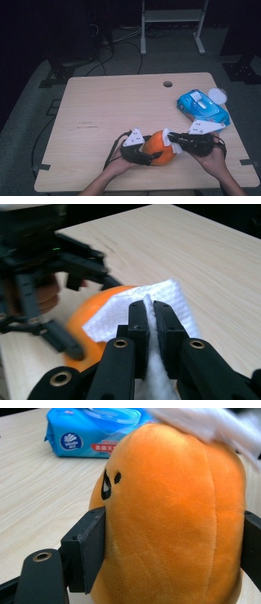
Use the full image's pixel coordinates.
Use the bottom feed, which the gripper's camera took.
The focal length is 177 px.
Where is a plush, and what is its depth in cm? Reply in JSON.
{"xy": [171, 518], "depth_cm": 6.4}
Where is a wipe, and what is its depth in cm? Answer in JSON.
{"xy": [224, 427], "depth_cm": 7.3}
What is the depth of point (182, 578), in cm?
6.3
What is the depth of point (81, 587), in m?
0.063
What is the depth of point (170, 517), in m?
0.064
